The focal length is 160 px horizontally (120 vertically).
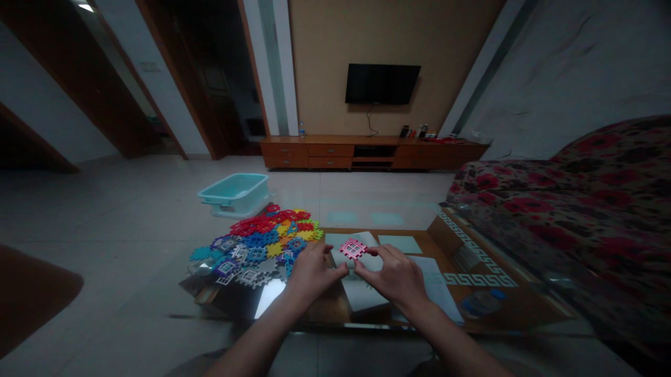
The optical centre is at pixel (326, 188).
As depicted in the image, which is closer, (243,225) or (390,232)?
(243,225)

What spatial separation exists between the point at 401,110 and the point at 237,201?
2170 millimetres

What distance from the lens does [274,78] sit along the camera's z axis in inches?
62.35

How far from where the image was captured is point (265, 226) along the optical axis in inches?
21.66

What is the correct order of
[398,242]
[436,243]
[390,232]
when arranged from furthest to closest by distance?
[390,232] → [436,243] → [398,242]

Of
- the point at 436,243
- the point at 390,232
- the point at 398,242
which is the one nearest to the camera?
the point at 398,242

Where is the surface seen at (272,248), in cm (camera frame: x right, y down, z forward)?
(-16.1, 23.9, 48.6)

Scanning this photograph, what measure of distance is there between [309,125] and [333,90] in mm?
521

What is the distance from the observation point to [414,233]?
0.986 m

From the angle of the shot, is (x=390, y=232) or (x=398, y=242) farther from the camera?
(x=390, y=232)

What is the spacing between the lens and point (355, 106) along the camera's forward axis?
185.3cm

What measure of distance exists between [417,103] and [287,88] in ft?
4.772

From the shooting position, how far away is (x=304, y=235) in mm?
525

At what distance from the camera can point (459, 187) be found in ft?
3.980

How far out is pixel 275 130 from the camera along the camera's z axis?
201.4 cm

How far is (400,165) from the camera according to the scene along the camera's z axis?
73.49 inches

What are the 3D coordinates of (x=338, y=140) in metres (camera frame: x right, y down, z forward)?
(0.145, -0.748, 1.950)

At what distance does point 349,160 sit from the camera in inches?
77.35

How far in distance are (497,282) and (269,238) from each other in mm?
647

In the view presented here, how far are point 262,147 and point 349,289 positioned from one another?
185.2cm

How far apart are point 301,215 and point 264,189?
241mm

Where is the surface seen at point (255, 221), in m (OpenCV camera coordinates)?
(-0.259, 0.159, 0.588)
